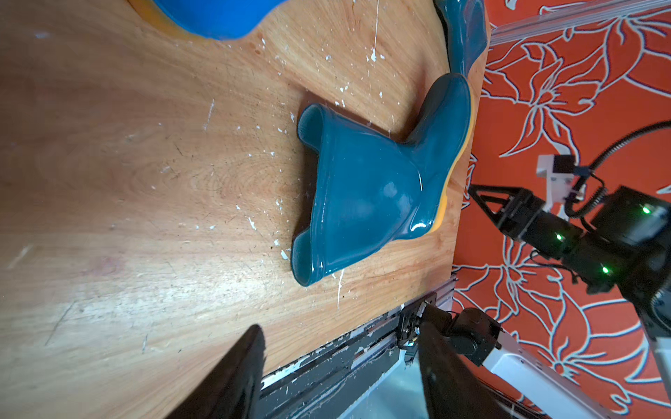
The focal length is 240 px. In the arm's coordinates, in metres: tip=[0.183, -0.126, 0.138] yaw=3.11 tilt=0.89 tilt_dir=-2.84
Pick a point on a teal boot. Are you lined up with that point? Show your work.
Teal boot: pixel (374, 188)
Where the gripper would land if it went straight down: (210, 251)
Offset right in the picture ≈ 0.153 m
Offset up in the picture ≈ 0.031 m
Picture right, in the arm's axes = (cos(yaw), sin(yaw)) = (cos(3.11), sin(3.11)) = (-1.000, 0.032)
Picture up, in the arm's axes = (-sin(yaw), cos(yaw)) = (-0.032, -1.000)
Move = offset right · picture right + offset up · picture up = 0.153 · (-1.000, 0.032) + 0.031 · (-0.032, -1.000) = (-0.154, -0.026) m
Target = tip + move = (0.183, -0.126) + (-0.154, -0.026) = (0.029, -0.152) m
Length of the move = √((-0.154)² + (-0.026)²) = 0.156 m
Lined up (within 0.02 m)? 0.156 ≥ 0.02, so no
